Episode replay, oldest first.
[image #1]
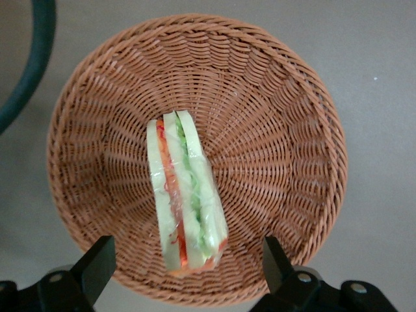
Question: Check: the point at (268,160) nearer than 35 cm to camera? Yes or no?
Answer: Yes

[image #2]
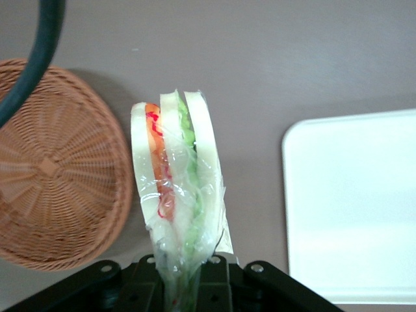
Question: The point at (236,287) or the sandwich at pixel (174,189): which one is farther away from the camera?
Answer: The sandwich at pixel (174,189)

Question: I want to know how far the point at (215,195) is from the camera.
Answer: 13.5 cm

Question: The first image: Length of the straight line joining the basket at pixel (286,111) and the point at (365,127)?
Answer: 9.6 cm

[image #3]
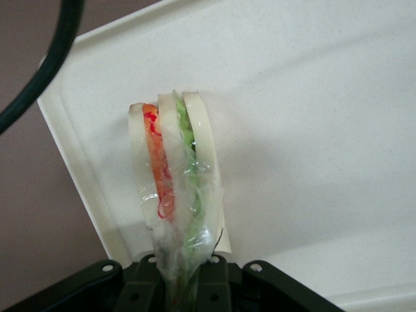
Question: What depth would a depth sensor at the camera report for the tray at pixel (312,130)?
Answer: 17.5 cm

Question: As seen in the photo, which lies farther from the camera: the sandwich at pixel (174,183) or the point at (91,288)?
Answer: The sandwich at pixel (174,183)

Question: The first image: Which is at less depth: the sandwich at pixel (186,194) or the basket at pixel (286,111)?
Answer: The sandwich

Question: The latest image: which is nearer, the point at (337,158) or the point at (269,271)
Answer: The point at (269,271)

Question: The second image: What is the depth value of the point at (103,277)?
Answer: 10.2 cm

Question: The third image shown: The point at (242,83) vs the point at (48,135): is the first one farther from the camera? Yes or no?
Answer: No

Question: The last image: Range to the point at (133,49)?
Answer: 17.5 cm

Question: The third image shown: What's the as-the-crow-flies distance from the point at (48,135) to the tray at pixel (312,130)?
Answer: 20.2 cm

